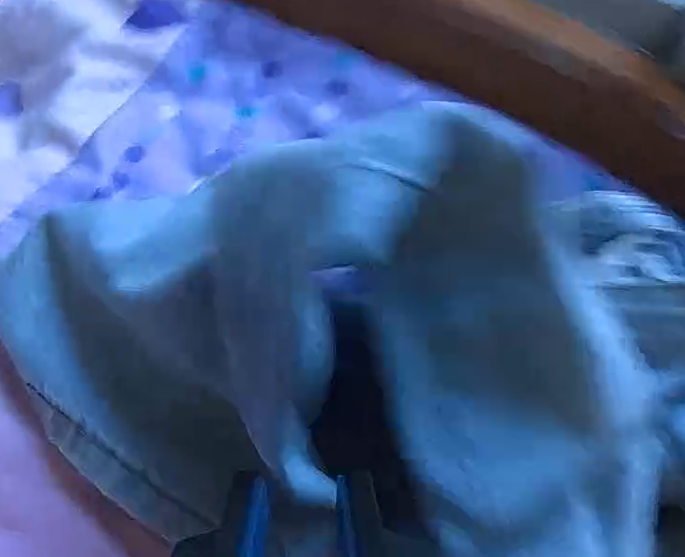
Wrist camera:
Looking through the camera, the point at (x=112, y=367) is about 0.174 m away.
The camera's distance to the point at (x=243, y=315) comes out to 0.137 m.
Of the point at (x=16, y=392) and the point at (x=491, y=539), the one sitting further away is the point at (x=16, y=392).
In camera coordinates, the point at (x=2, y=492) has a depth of 0.166 m.
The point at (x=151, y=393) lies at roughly 0.170 m from the camera.
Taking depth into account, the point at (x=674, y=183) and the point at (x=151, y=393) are 0.342 m apart.
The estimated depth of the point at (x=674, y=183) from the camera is 0.341 m.
